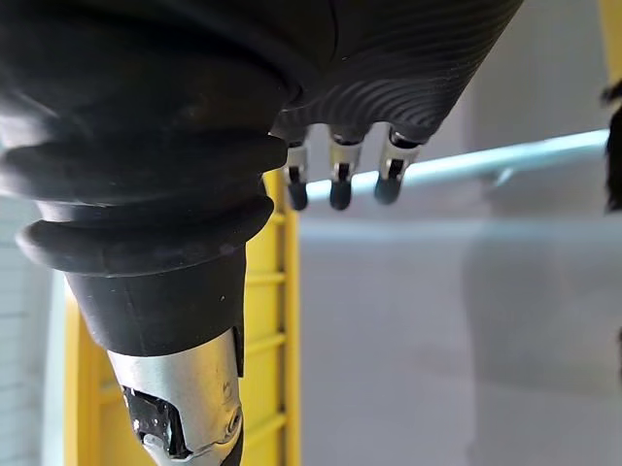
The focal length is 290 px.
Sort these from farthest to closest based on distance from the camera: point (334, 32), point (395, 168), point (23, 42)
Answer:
1. point (395, 168)
2. point (334, 32)
3. point (23, 42)

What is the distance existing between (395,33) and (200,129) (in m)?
0.044

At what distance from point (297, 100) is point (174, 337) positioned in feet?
0.202

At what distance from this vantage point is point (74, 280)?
0.060 m

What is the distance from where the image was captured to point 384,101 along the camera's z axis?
8.0cm

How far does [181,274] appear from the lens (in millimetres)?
63

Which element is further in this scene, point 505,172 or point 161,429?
point 505,172

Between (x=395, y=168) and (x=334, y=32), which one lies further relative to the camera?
(x=395, y=168)

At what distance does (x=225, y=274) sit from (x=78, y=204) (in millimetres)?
31

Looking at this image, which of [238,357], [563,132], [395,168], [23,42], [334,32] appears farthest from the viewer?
[563,132]

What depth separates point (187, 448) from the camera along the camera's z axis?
0.081 meters

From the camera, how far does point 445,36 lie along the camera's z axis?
0.202 ft

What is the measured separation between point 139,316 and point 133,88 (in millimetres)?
45

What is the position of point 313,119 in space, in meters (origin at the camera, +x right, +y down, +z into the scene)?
(0.003, -0.038, 0.089)

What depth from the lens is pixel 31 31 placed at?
0.037 meters

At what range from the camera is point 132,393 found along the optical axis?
0.248ft

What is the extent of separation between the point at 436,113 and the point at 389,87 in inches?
0.72

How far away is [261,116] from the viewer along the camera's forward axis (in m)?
0.061

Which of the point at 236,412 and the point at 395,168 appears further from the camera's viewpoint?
the point at 395,168

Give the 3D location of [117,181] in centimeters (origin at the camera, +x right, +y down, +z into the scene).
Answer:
(-3.0, -1.1, 4.8)

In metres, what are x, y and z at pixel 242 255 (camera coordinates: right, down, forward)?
(-0.015, 0.003, 0.074)

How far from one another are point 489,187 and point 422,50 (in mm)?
912

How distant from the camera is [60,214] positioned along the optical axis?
0.178ft
